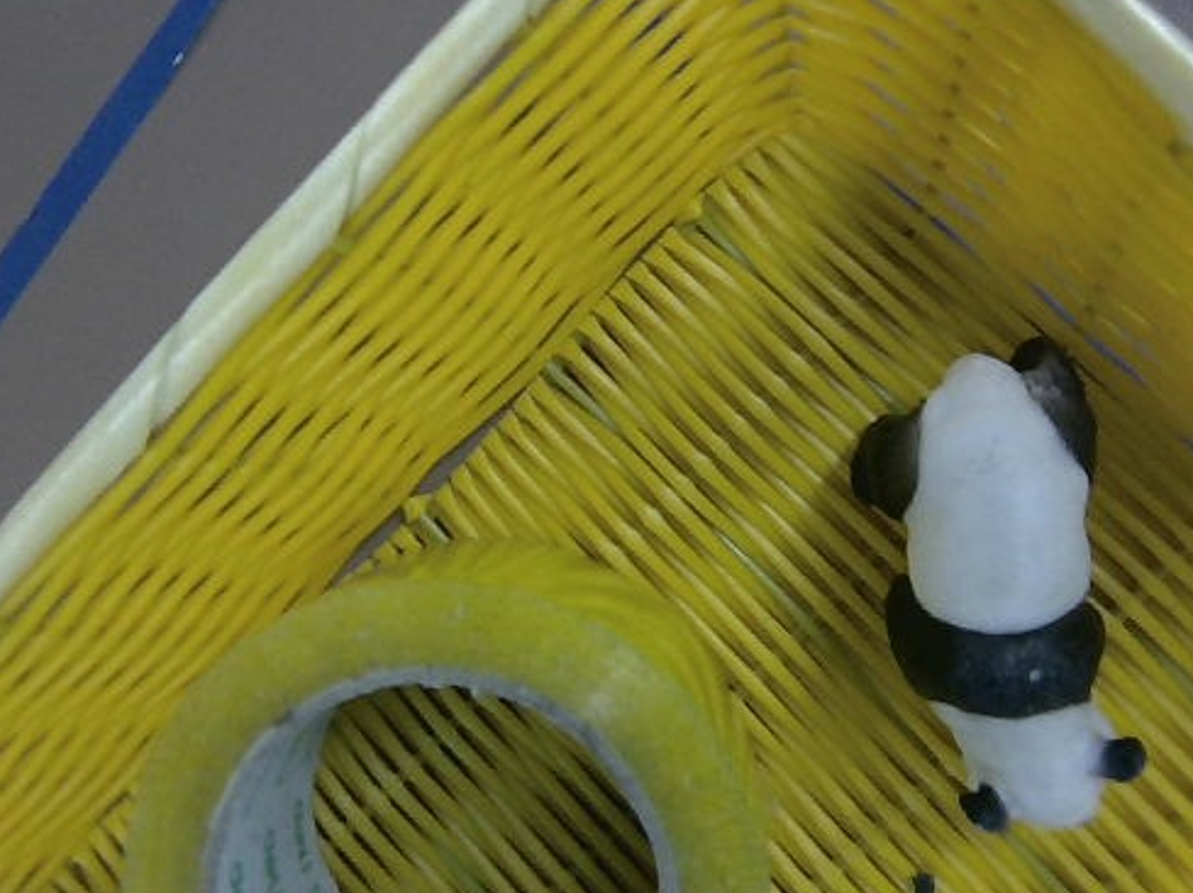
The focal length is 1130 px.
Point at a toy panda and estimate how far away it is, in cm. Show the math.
Location: (984, 472)
Edges: (952, 365), (1063, 825)
Size in pixels = √((1063 - 952)² + (825 - 365)²) = 473 px
Physical size ≈ 7.9 cm
Distance from the camera = focal length × physical size / size in pixels = 1130 × 7.9 / 473 = 18.9 cm
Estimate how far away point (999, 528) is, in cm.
18.0
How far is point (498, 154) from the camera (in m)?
0.190
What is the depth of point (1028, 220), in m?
0.203
